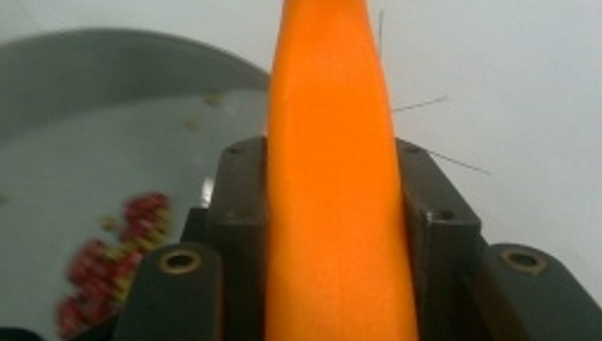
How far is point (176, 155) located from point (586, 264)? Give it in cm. 15.6 centimetres.
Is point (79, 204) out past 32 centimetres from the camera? No.
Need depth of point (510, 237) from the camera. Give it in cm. 18.5 centimetres.
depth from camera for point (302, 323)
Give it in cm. 7.5 centimetres.
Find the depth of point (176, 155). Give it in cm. 21.1 centimetres.
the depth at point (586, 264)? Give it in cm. 17.9 centimetres.
